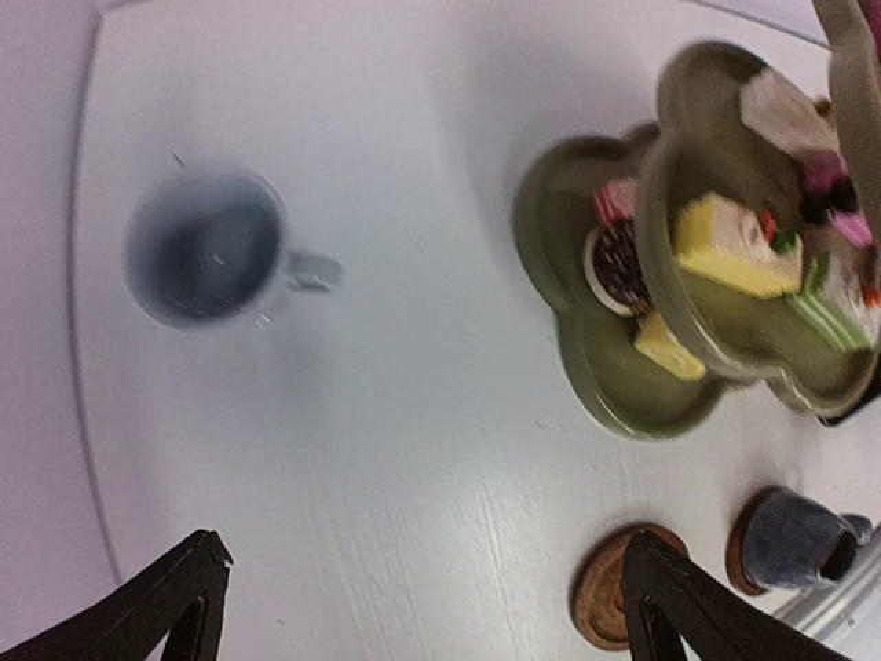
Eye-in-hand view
Q: If I rotate the picture 270 degrees clockwise, is the gripper above or below the mug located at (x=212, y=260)?
Options: below | above
A: above
Q: Suppose a grasp at the current spot misses the mug. Seen from the camera, which side of the empty grasp is the mug on, left or right?
Options: left | right
A: left
